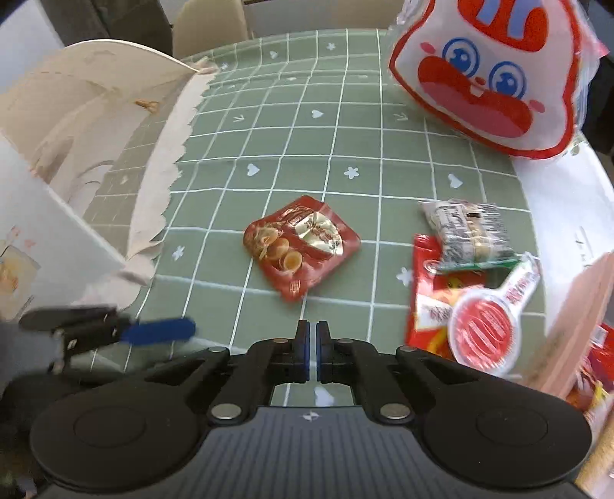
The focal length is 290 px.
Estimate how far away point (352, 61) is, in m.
0.353
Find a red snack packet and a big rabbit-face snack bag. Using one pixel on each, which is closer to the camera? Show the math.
Red snack packet: at (301, 245), depth: about 21.1 cm
Big rabbit-face snack bag: at (487, 73), depth: about 17.7 cm
Depths: 17.7 < 21.1
Closer: big rabbit-face snack bag
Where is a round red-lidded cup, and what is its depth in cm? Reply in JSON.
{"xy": [487, 329], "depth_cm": 15.7}
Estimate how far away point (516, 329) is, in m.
0.155
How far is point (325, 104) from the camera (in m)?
0.310
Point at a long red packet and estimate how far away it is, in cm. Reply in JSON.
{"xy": [426, 307], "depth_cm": 18.4}
